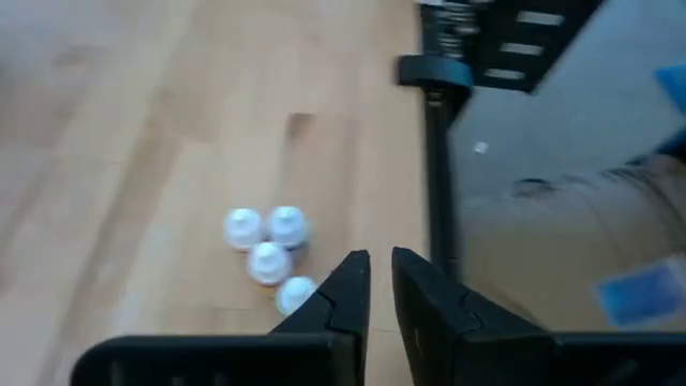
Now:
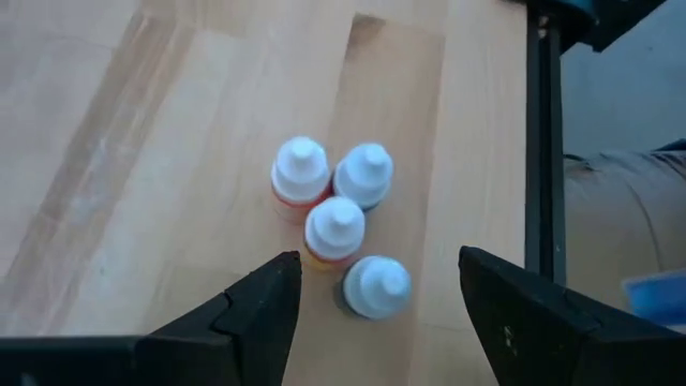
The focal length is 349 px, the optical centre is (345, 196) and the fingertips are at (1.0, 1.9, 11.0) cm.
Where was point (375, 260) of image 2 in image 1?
[292, 279]
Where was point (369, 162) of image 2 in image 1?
[282, 217]
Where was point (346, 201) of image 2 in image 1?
[270, 244]
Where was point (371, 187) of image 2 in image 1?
[285, 233]
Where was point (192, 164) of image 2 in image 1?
[181, 233]
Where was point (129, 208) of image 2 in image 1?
[140, 269]
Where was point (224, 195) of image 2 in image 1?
[204, 252]
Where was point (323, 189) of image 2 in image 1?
[260, 238]
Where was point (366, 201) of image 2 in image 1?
[287, 243]
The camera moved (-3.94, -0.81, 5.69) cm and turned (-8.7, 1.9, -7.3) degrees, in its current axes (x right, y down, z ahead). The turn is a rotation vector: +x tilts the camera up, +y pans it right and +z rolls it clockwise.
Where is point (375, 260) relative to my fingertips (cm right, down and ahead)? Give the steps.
In image 1: (292, 279)
Lens distortion: small
Corrected for the turn = (292, 279) rotated by (8.7, -1.9, 7.3) degrees = (275, 217)
Parallax in x = 275 - 375 = -100 px
Pixels from centre = 275 - 345 = -70 px
Depth = (focal length × move right - pixels from centre × move ahead) / parallax = (349 × (-3.94) - (-70) × 5.69) / (-100) = (-1375.06 - (-398.3)) / (-100) = -976.76 / (-100) = 9.8 cm
Right of the camera = (x - centre x) × depth / focal length = (375 - 345) × 9.8 / 349 = 0.8 cm
Down from the camera = (y - centre y) × depth / focal length = (260 - 196) × 9.8 / 349 = 1.8 cm
From the fingertips = (right, down, depth) - fingertips = (0.8, 1.8, 9.8) - (1.0, 1.9, 11.0) = (-0.2, -0.1, -1.2) cm
Would the fingertips close on that exact spot? yes
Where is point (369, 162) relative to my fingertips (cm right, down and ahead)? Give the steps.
In image 1: (282, 217)
Lens distortion: small
Corrected for the turn = (282, 217) rotated by (8.7, -1.9, 7.3) degrees = (271, 155)
Parallax in x = 271 - 369 = -98 px
Pixels from centre = 271 - 345 = -74 px
Depth = (focal length × move right - pixels from centre × move ahead) / parallax = (349 × (-3.94) - (-74) × 5.69) / (-98) = (-1375.06 - (-421.06)) / (-98) = -954 / (-98) = 9.7 cm
Right of the camera = (x - centre x) × depth / focal length = (369 - 345) × 9.7 / 349 = 0.7 cm
Down from the camera = (y - centre y) × depth / focal length = (162 - 196) × 9.7 / 349 = -0.9 cm
From the fingertips = (right, down, depth) - fingertips = (0.7, -0.9, 9.7) - (1.0, 1.9, 11.0) = (-0.3, -2.8, -1.3) cm
Would the fingertips close on that exact spot? no
